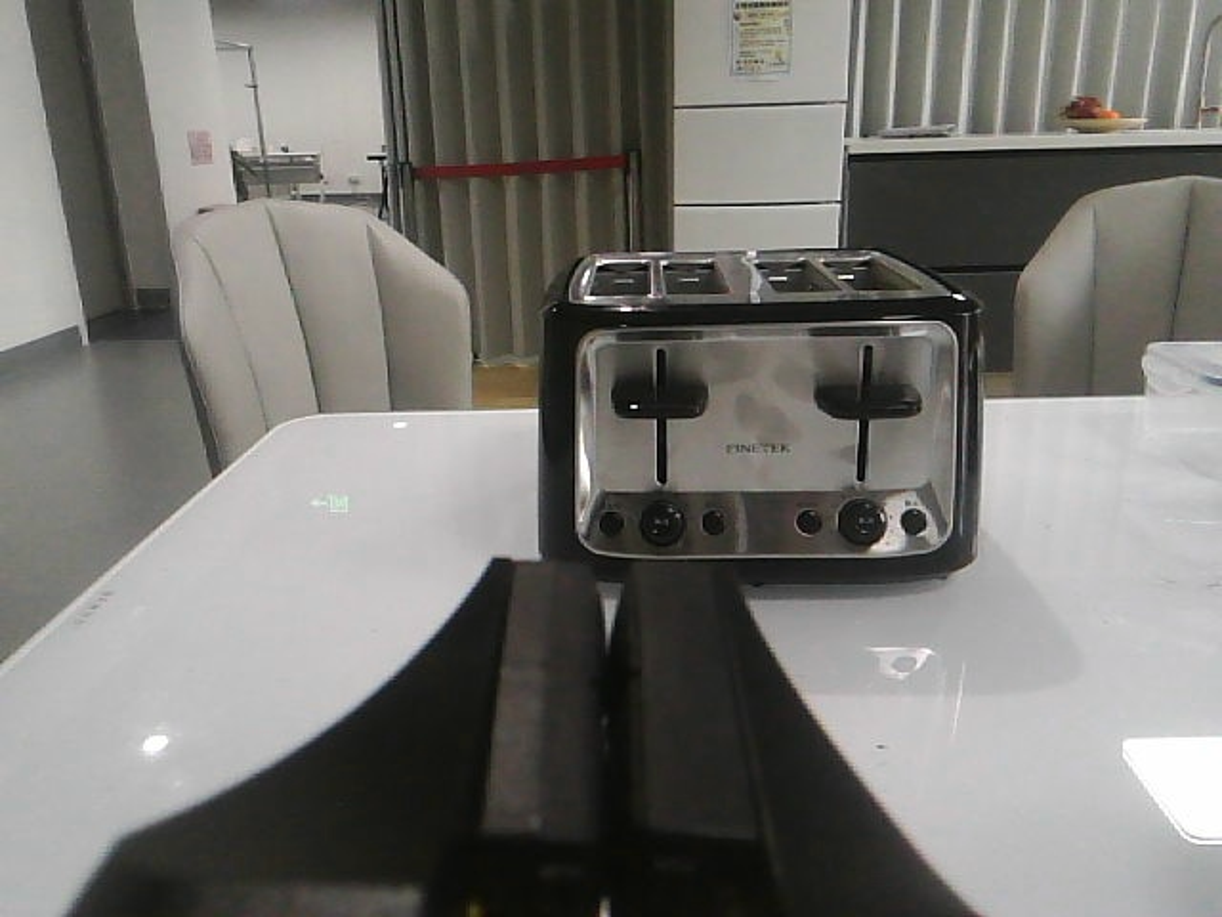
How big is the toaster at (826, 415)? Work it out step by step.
Real span: about 25.0 cm
Edges: (541, 415), (980, 415)
Span in the image = 980 - 541 = 439 px
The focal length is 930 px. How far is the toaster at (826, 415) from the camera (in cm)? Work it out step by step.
Depth = focal length * real span / span in the image = 930 * 25.0 / 439 = 53.0 cm
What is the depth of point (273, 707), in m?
0.467
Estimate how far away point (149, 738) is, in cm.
44.6
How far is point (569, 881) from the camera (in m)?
0.071
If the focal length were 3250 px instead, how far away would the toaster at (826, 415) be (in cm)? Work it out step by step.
Depth = focal length * real span / span in the image = 3250 * 25.0 / 439 = 185.1 cm
